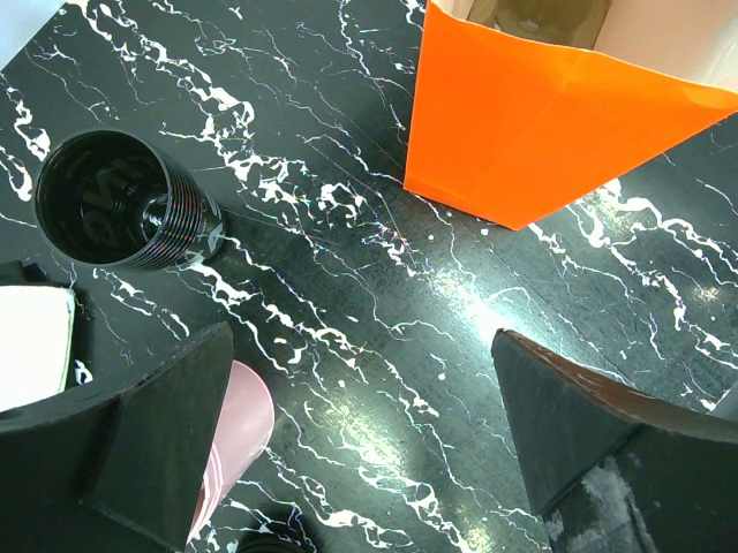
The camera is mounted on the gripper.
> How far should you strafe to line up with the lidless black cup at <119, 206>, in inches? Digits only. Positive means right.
-7.7
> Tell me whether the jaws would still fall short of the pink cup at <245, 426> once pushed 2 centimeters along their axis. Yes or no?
Yes.
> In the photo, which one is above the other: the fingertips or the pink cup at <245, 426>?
The fingertips.
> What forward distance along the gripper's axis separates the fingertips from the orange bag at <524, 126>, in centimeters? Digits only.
10.4
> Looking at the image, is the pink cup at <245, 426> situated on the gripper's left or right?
left
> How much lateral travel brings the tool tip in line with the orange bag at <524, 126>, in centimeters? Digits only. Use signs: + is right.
+7.1
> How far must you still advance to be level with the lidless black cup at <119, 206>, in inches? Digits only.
7.3
